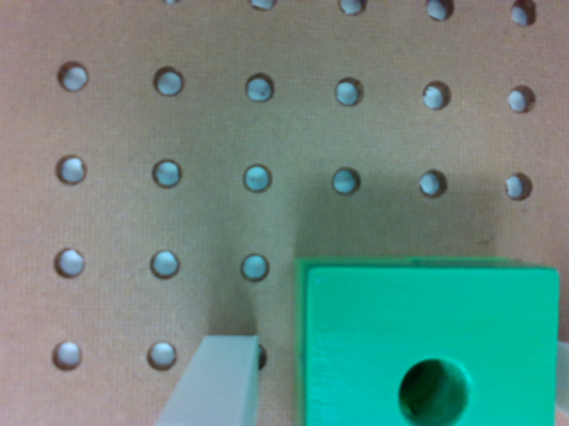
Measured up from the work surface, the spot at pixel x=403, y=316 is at 31 mm.
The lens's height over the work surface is 154 mm.
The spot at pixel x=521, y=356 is 31 mm above the work surface.
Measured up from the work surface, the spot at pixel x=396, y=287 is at 31 mm.
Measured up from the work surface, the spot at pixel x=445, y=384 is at 20 mm.
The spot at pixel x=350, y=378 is 31 mm above the work surface.
